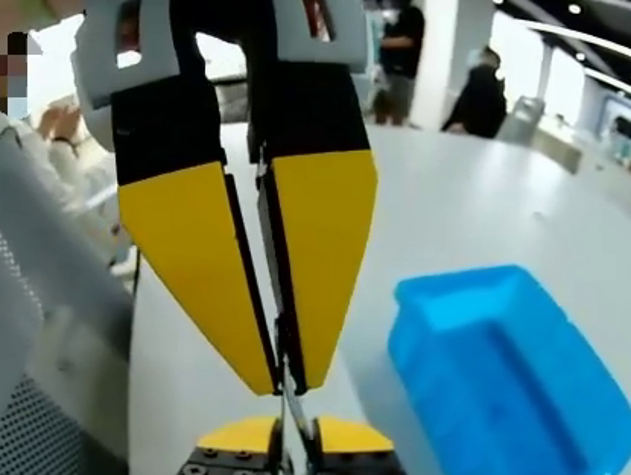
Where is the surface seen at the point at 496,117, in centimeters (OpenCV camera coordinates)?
(94.7, -63.1, 141.0)

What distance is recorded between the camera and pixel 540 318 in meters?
0.19

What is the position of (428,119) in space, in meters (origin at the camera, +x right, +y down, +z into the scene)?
(1.433, -1.498, 3.723)

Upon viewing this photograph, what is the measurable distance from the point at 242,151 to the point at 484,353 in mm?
460

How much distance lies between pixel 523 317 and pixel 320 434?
0.659 feet

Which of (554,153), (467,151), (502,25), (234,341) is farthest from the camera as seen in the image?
(502,25)

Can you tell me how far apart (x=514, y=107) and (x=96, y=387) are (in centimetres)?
195.9

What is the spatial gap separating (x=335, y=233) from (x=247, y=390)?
0.15 metres

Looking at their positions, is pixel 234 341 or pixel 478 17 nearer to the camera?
pixel 234 341

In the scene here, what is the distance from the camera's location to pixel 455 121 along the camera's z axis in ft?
5.12

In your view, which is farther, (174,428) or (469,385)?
(469,385)

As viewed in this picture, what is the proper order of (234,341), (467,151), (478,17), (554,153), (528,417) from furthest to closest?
1. (478,17)
2. (554,153)
3. (467,151)
4. (528,417)
5. (234,341)

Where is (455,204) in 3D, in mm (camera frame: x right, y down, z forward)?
(198, -48, 426)

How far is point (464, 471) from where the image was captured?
0.12 m

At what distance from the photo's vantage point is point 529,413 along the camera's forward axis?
16.1 centimetres

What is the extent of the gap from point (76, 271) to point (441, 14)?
4338 mm

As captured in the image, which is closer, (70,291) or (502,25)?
(70,291)

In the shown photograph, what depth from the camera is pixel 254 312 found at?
2.32 inches

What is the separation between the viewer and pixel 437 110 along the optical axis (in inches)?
139.20

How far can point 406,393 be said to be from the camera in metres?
0.18

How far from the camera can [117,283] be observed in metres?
0.21

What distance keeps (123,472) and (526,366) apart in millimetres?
286

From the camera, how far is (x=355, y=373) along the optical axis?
7.47 inches
